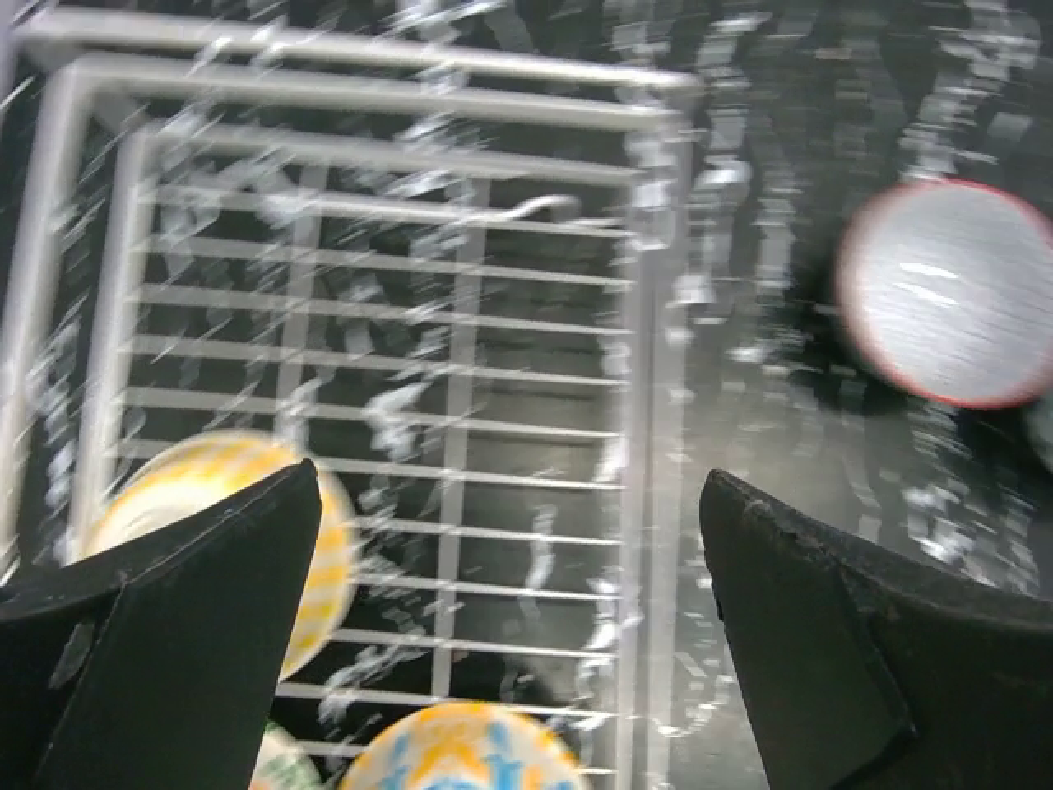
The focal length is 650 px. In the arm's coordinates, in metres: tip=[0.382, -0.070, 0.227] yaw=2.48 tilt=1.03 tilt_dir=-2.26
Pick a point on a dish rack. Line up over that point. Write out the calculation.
Dish rack: at (313, 237)
Where the gripper would land: (497, 494)
Offset right in the image: about -0.108 m
Offset up in the image: about 0.147 m
Image right, in the arm's axes = (cos(yaw), sin(yaw)) = (cos(2.48), sin(2.48)) = (-0.789, 0.614)
Image up, in the arm's axes = (-sin(yaw), cos(yaw)) = (-0.614, -0.789)
Move = offset right * image right + offset up * image up = -0.108 * (-0.789, 0.614) + 0.147 * (-0.614, -0.789) = (-0.005, -0.182) m
New position = tip + move = (0.382, -0.070) + (-0.005, -0.182) = (0.377, -0.252) m
Distance to move = sqrt((-0.005)^2 + (-0.182)^2) = 0.182 m
Lined up before moving (within 0.02 m)? 0.182 >= 0.02, so no
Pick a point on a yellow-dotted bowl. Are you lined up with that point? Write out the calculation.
Yellow-dotted bowl: at (454, 744)
Where the gripper would land: (497, 494)
Offset right in the image: about -0.019 m
Offset up in the image: about -0.112 m
Image right, in the arm's axes = (cos(yaw), sin(yaw)) = (cos(2.48), sin(2.48)) = (-0.789, 0.614)
Image up, in the arm's axes = (-sin(yaw), cos(yaw)) = (-0.614, -0.789)
Move = offset right * image right + offset up * image up = -0.019 * (-0.789, 0.614) + (-0.112) * (-0.614, -0.789) = (0.084, 0.077) m
New position = tip + move = (0.382, -0.070) + (0.084, 0.077) = (0.466, 0.007) m
Distance to move = sqrt(0.084^2 + 0.077^2) = 0.114 m
Lined up (within 0.02 m)? 0.114 >= 0.02, so no
